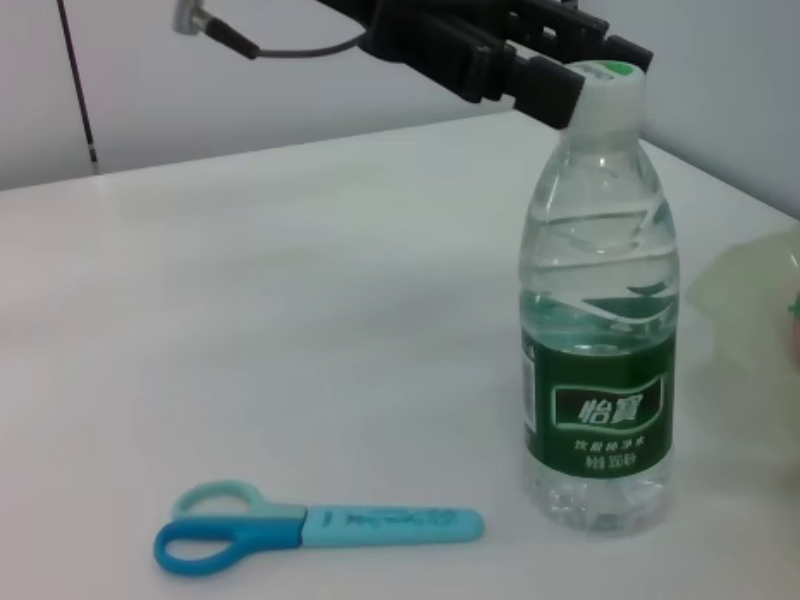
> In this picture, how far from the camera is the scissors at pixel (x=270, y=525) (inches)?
15.9 in.
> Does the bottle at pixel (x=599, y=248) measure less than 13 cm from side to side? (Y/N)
Y.
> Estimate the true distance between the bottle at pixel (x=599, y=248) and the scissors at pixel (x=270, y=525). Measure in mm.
170 mm.
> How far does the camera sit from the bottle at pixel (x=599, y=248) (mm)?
360 mm.
